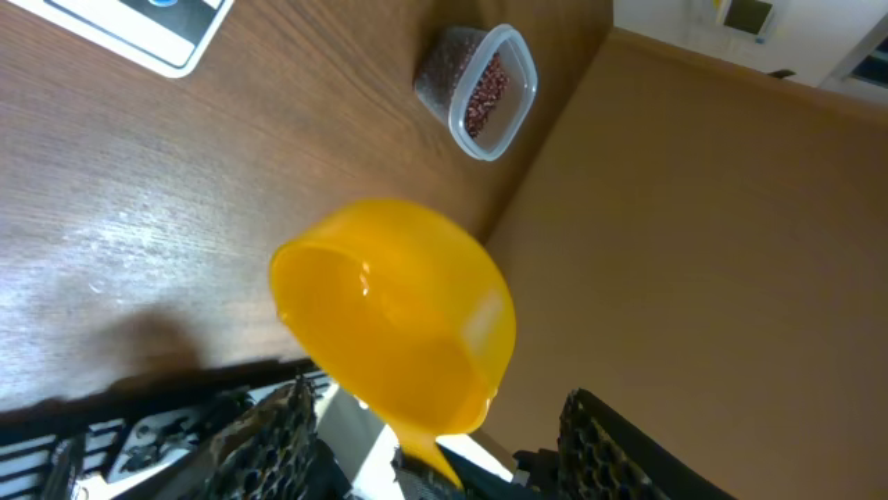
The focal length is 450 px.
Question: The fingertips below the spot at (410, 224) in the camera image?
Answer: yes

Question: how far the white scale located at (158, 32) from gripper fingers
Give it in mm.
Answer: ~258 mm

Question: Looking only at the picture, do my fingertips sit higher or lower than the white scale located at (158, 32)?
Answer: lower

